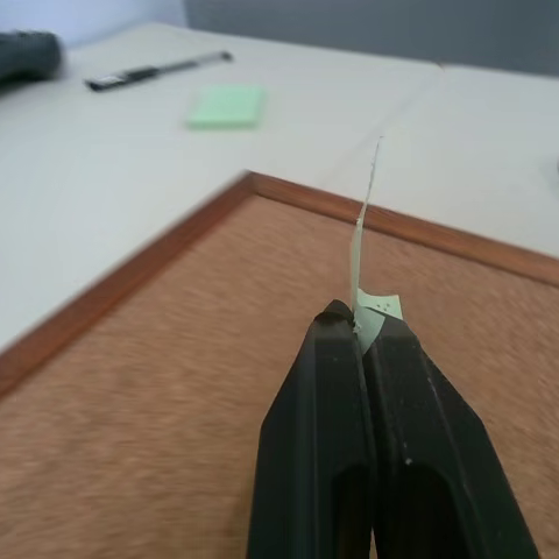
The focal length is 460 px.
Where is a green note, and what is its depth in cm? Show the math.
Pixel: (225, 107)
Endpoints: (195, 107), (261, 107)
Apparent size = 261 - 195 = 66 px
Real size ≈ 5.4 cm
Depth = focal length × real size / apparent size = 460 × 5.4 / 66 = 37.6 cm
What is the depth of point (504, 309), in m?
0.180
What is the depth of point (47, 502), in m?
0.127
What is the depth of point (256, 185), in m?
0.252
